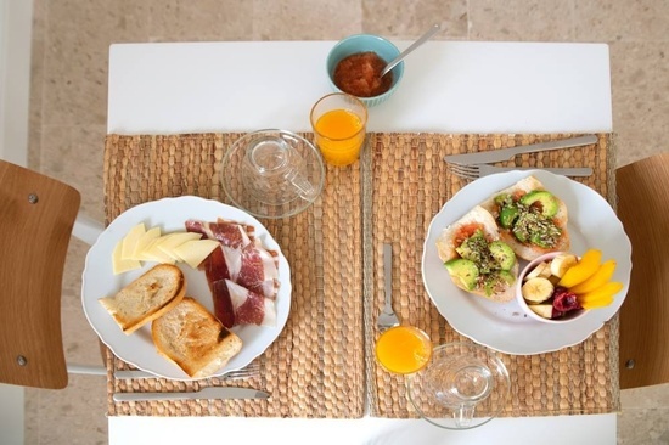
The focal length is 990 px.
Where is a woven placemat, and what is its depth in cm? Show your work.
Location: (406, 226)
Edge pixels: (380, 134), (567, 413)
Size in pixels = sqrt((567 - 380)**2 + (413 - 134)**2) = 336 px
True size ~ 46.4 cm
Depth = focal length * true size / size in pixels = 990 * 46.4 / 336 = 136.7 cm
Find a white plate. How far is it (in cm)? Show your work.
Location: (196, 283)
Edge pixels: (84, 279), (288, 291)
Size in pixels = sqrt((288 - 84)**2 + (291 - 279)**2) = 204 px
True size ~ 27.5 cm
Depth = focal length * true size / size in pixels = 990 * 27.5 / 204 = 133.5 cm
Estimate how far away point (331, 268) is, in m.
1.365
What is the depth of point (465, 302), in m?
1.324
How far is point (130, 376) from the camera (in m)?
1.343
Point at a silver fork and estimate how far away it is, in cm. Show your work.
Location: (499, 169)
Edge pixels: (448, 168), (591, 170)
Size in pixels = sqrt((591 - 448)**2 + (170 - 168)**2) = 143 px
True size ~ 19.9 cm
Depth = focal length * true size / size in pixels = 990 * 19.9 / 143 = 137.8 cm
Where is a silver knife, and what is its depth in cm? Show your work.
Location: (196, 394)
Edge pixels: (113, 396), (268, 393)
Size in pixels = sqrt((268 - 113)**2 + (396 - 393)**2) = 155 px
True size ~ 20.9 cm
Depth = focal length * true size / size in pixels = 990 * 20.9 / 155 = 133.5 cm
